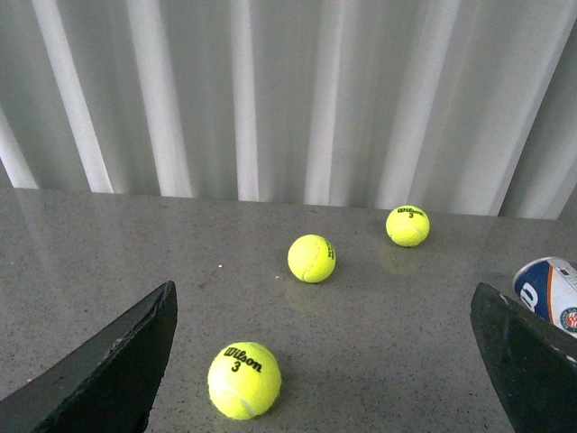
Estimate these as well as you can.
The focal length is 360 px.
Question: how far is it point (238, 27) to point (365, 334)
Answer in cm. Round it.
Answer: Roughly 47 centimeters

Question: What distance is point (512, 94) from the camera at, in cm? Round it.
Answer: Roughly 59 centimeters

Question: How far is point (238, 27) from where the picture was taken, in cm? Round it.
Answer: Roughly 53 centimeters

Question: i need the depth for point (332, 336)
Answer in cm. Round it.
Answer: Roughly 43 centimeters

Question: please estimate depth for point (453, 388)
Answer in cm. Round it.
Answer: Roughly 38 centimeters

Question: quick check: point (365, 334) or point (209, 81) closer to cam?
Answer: Point (365, 334)

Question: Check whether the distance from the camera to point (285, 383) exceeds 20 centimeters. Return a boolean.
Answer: True

